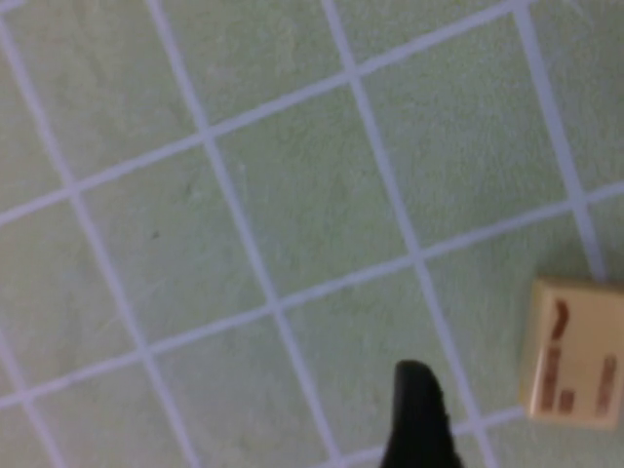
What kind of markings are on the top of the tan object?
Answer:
Dark reddish-brown marks
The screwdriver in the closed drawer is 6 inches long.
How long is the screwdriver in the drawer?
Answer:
6 inches
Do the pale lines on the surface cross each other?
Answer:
Yes, the pale lines cross each other.
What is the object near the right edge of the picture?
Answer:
It is a tan, block-shaped object with dark marks on it.
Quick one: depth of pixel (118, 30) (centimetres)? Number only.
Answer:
15.0
